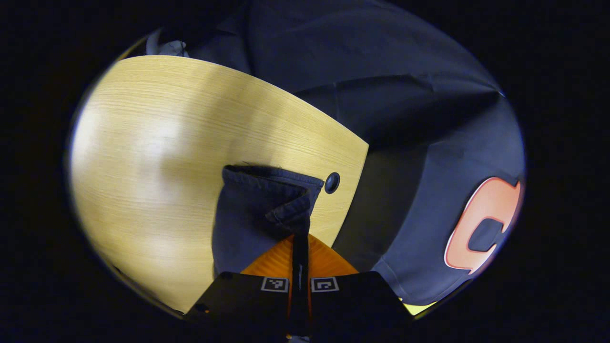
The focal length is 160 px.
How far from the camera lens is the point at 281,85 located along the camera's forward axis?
0.536m

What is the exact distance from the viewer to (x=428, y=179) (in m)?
0.282

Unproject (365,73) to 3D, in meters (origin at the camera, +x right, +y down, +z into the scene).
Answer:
(0.186, -0.347, 0.336)

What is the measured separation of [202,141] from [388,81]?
0.495 metres

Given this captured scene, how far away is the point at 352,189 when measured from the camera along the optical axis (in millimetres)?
451

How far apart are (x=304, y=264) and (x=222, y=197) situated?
161mm

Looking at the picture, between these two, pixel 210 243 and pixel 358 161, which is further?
pixel 358 161

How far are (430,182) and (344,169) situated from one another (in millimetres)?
230

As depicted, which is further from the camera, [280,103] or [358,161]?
[358,161]

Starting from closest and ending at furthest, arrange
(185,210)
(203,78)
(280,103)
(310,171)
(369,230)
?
(203,78) < (185,210) < (280,103) < (310,171) < (369,230)

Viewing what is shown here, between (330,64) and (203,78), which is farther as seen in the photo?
(330,64)

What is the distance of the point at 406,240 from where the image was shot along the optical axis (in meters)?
0.287

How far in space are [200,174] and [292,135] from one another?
0.528 ft

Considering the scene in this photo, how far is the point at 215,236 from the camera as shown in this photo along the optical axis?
196 millimetres

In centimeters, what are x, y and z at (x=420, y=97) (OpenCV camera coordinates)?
(34.1, -25.6, 29.2)

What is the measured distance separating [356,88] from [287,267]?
1.773ft

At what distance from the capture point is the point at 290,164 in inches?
10.49

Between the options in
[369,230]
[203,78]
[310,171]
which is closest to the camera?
[203,78]

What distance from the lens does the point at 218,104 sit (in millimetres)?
156

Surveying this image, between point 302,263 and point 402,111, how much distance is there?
0.513 metres

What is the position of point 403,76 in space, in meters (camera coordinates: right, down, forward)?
(0.286, -0.319, 0.277)

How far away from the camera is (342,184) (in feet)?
1.320

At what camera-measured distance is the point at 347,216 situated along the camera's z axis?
0.461 meters
